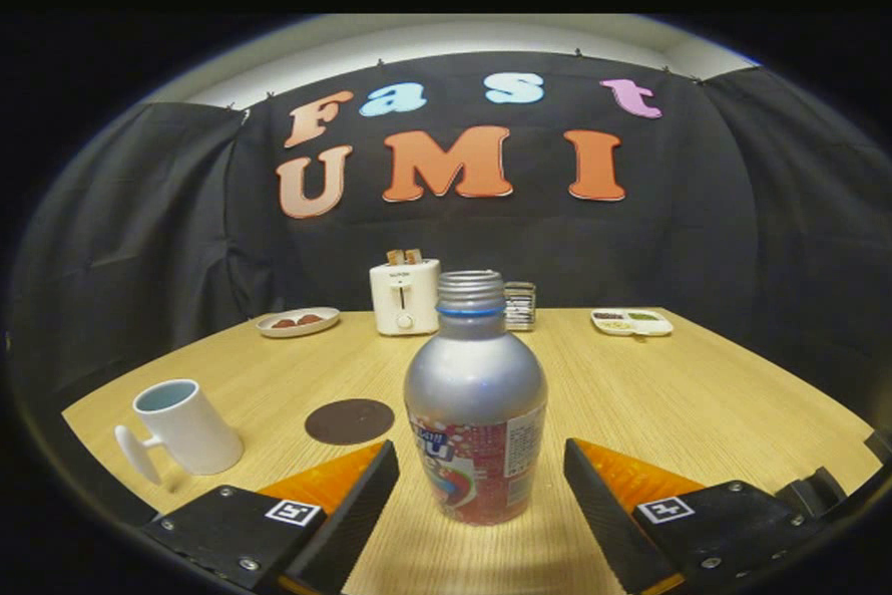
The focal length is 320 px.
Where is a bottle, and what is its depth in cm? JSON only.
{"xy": [476, 402], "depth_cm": 13.9}
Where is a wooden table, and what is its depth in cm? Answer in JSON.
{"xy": [674, 402], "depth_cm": 32.9}
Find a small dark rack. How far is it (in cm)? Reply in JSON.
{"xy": [521, 306], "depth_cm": 65.9}
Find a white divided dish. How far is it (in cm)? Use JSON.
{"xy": [632, 322], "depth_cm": 61.3}
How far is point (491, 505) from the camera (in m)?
0.172
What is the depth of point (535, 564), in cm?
14.9
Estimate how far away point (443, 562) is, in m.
0.151
